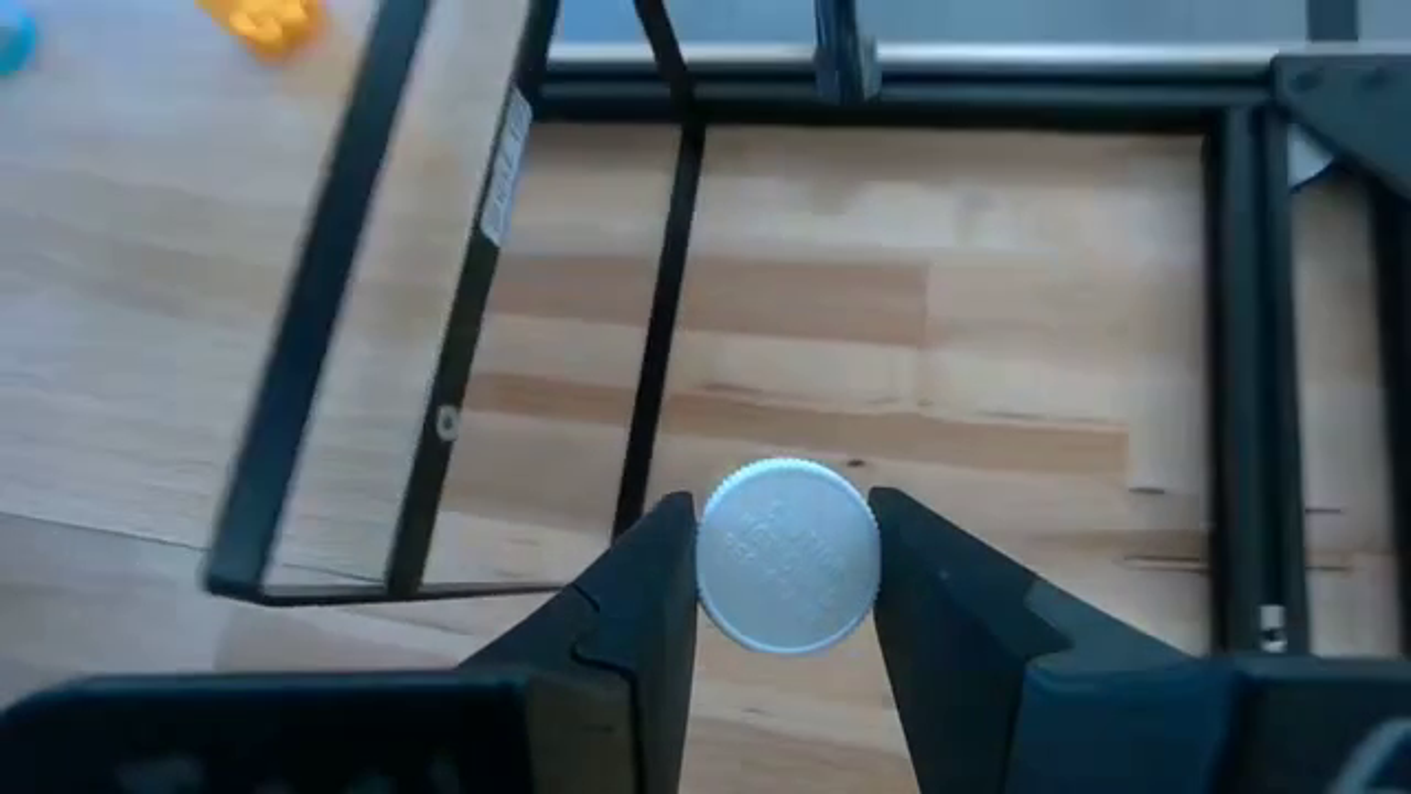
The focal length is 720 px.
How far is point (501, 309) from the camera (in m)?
0.324
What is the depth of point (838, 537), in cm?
9.8
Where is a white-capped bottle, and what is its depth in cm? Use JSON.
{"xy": [788, 554], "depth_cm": 9.8}
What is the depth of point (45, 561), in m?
0.326
